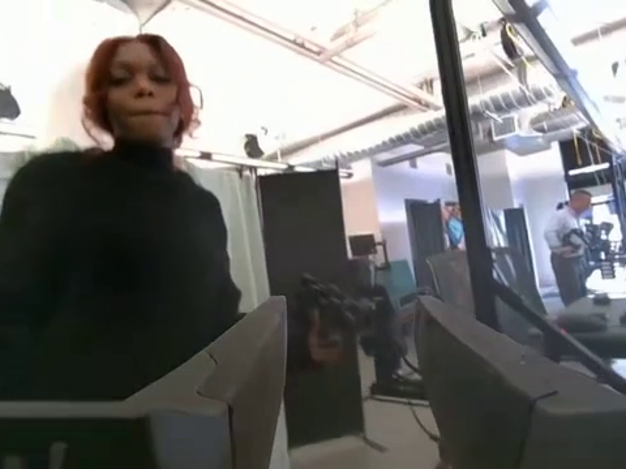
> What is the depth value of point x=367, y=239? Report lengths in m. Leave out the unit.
5.272
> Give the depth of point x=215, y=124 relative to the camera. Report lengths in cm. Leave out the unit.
468.3
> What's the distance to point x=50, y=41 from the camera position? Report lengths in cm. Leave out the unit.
292.3
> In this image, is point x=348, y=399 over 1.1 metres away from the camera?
Yes.
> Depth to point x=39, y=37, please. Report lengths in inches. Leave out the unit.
114.6
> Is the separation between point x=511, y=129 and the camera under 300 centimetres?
No.
